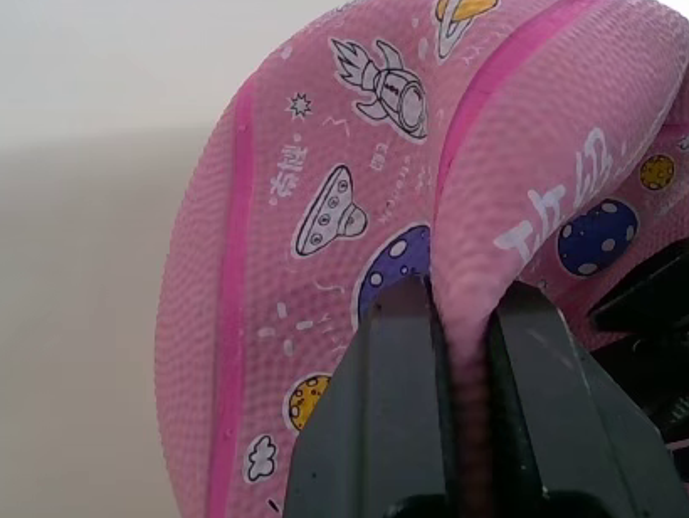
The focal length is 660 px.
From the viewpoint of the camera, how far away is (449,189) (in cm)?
8.3

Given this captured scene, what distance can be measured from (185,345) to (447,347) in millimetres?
77

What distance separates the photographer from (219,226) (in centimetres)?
13.7

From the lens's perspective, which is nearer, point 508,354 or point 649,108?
point 508,354

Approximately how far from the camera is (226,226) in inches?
5.35

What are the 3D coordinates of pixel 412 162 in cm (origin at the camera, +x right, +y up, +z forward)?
(1.2, 1.7, 11.7)

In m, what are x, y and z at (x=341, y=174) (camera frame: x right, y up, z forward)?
(0.000, 0.016, 0.127)

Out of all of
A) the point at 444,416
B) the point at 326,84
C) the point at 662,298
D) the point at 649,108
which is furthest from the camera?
the point at 662,298

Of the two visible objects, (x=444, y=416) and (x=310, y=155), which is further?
(x=310, y=155)

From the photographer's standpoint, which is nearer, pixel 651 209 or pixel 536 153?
pixel 536 153

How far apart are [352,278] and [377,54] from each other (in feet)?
0.138

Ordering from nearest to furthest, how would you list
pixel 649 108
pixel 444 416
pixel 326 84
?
pixel 444 416 → pixel 649 108 → pixel 326 84

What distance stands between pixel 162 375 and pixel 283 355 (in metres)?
0.034

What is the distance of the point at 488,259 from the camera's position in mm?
77

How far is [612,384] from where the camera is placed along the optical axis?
6.7 centimetres

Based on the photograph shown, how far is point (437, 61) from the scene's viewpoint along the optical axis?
4.21 inches

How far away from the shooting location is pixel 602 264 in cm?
16.6

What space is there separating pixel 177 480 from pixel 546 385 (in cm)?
9.3

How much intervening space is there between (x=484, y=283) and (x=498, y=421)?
0.052ft

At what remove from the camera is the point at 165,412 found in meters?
0.142

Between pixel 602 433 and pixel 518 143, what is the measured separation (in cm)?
3.8

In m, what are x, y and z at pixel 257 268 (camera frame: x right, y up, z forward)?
(-0.016, -0.002, 0.129)

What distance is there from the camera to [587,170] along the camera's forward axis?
8.8 cm
